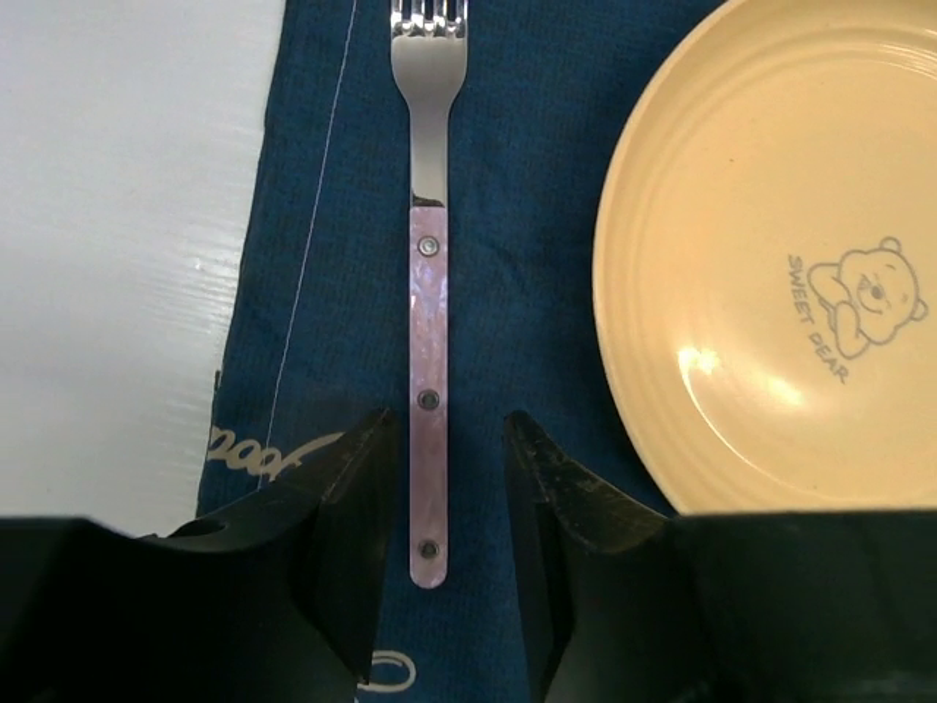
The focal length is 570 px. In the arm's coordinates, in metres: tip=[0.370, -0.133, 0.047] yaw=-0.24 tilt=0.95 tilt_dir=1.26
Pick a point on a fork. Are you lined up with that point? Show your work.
Fork: pixel (431, 32)
Spot straight below the gripper: (445, 418)
Error right in the image ≈ -0.005 m
Error up in the image ≈ 0.120 m
Image right, in the arm's axes = (cos(yaw), sin(yaw)) = (cos(-0.24), sin(-0.24)) = (0.971, -0.238)
Image up, in the arm's axes = (-sin(yaw), cos(yaw)) = (0.238, 0.971)
Move = error right × image right + error up × image up = -0.005 × (0.971, -0.238) + 0.120 × (0.238, 0.971) = (0.024, 0.118) m
Goal = tip + move = (0.370, -0.133) + (0.024, 0.118) = (0.394, -0.015) m
Length of the move = √(0.024² + 0.118²) = 0.120 m
Lined up (within 0.02 m)? 0.120 ≥ 0.02, so no
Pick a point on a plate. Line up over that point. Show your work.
Plate: pixel (766, 259)
Spot straight below the gripper: (445, 418)
Error right in the image ≈ 0.104 m
Error up in the image ≈ 0.049 m
Image right, in the arm's axes = (cos(yaw), sin(yaw)) = (cos(-0.24), sin(-0.24)) = (0.971, -0.238)
Image up, in the arm's axes = (-sin(yaw), cos(yaw)) = (0.238, 0.971)
Move = error right × image right + error up × image up = 0.104 × (0.971, -0.238) + 0.049 × (0.238, 0.971) = (0.113, 0.023) m
Goal = tip + move = (0.370, -0.133) + (0.113, 0.023) = (0.483, -0.110) m
Length of the move = √(0.113² + 0.023²) = 0.115 m
Lined up before the move (within 0.02 m)? 0.115 ≥ 0.02, so no
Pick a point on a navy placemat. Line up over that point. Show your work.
Navy placemat: pixel (561, 72)
Spot straight below the gripper: (445, 418)
Error right in the image ≈ 0.037 m
Error up in the image ≈ 0.109 m
Image right, in the arm's axes = (cos(yaw), sin(yaw)) = (cos(-0.24), sin(-0.24)) = (0.971, -0.238)
Image up, in the arm's axes = (-sin(yaw), cos(yaw)) = (0.238, 0.971)
Move = error right × image right + error up × image up = 0.037 × (0.971, -0.238) + 0.109 × (0.238, 0.971) = (0.062, 0.097) m
Goal = tip + move = (0.370, -0.133) + (0.062, 0.097) = (0.432, -0.036) m
Length of the move = √(0.062² + 0.097²) = 0.115 m
Lined up before the move (within 0.02 m)? 0.115 ≥ 0.02, so no
